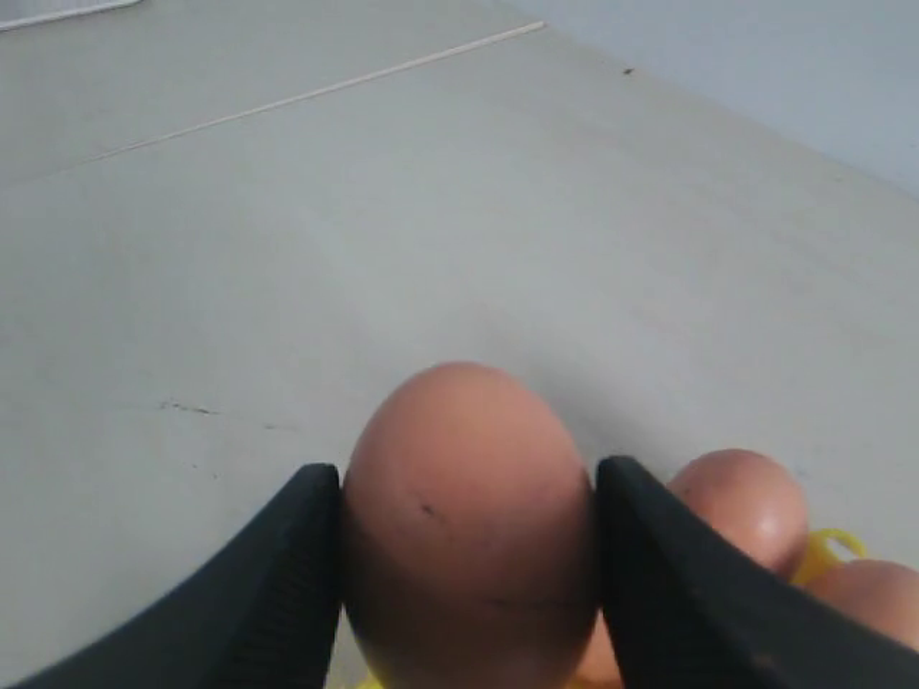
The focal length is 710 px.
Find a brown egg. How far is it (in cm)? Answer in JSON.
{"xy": [470, 592], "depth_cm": 9.6}
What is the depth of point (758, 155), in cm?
47.6
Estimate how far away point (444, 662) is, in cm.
9.7
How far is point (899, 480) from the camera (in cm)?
29.2
